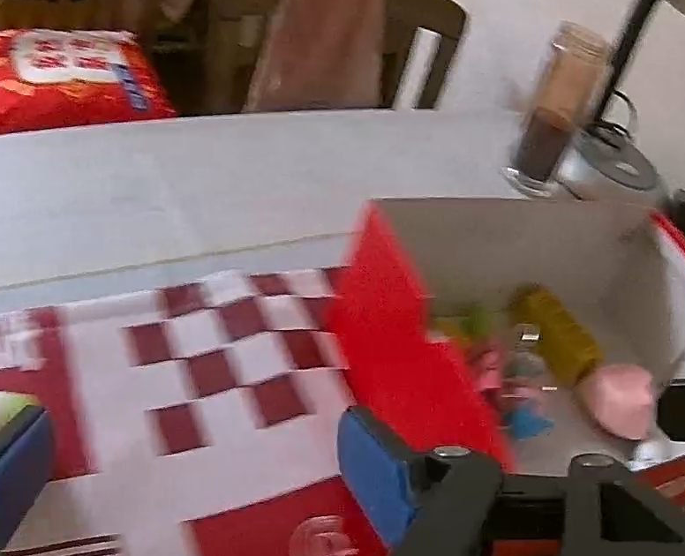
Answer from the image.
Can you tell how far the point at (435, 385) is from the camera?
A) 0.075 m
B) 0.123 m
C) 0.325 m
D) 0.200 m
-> C
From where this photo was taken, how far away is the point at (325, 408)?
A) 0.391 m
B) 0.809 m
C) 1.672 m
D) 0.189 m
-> A
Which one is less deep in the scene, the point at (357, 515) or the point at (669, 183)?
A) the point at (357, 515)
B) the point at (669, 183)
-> A
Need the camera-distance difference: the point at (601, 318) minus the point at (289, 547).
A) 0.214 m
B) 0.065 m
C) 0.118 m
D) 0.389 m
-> A
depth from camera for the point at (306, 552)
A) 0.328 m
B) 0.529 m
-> A
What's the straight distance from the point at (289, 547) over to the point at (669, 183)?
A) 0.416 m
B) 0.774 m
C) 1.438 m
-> B
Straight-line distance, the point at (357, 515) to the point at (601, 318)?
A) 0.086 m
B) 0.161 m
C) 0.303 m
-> C
